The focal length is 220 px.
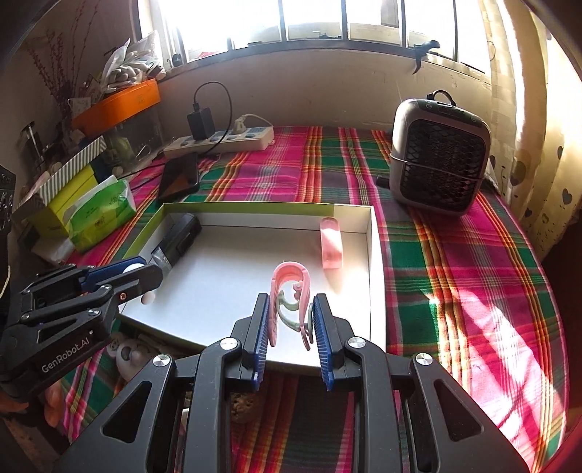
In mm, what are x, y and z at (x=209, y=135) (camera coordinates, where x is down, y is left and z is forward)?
(-236, 174, 425)

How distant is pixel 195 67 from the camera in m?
0.41

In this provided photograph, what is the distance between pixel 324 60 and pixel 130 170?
0.55 m

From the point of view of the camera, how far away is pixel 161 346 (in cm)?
14.9

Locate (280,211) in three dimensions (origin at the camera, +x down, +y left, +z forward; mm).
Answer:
(-33, 9, 224)

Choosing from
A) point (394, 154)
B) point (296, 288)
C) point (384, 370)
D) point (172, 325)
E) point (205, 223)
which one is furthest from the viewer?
point (205, 223)

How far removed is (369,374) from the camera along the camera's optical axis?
6.1 cm

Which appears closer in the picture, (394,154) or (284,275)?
(284,275)

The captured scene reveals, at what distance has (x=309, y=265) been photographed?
20.5 centimetres

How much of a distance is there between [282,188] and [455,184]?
22.2cm

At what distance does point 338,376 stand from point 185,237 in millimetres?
209

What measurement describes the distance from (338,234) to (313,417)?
0.15 meters

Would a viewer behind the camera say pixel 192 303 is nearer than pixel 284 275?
No

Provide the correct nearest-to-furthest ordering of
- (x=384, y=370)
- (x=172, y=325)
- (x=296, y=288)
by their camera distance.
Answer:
(x=384, y=370), (x=296, y=288), (x=172, y=325)

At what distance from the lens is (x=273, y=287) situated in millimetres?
121

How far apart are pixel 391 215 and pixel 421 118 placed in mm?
119

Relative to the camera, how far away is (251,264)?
21.2cm

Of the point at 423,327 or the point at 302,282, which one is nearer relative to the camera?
the point at 302,282

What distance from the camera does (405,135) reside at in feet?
0.63

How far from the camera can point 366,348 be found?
0.245ft

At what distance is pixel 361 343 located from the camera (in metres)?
0.08

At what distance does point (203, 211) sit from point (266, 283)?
11.6cm

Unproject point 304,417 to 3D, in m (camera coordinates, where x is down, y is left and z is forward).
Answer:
(0.118, -0.010, 0.119)
